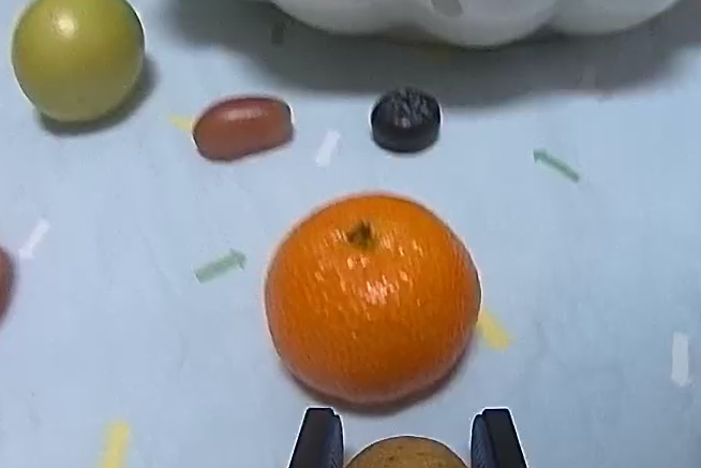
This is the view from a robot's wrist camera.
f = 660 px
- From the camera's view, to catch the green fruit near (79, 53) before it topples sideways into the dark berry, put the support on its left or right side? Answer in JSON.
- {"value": "right"}
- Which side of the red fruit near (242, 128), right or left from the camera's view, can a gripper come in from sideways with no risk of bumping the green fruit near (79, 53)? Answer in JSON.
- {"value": "right"}
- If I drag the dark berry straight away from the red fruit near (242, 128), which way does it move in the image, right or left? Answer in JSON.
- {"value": "right"}
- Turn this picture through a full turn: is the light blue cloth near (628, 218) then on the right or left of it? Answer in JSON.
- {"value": "right"}
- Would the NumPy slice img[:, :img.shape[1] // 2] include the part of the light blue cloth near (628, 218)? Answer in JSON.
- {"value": "no"}
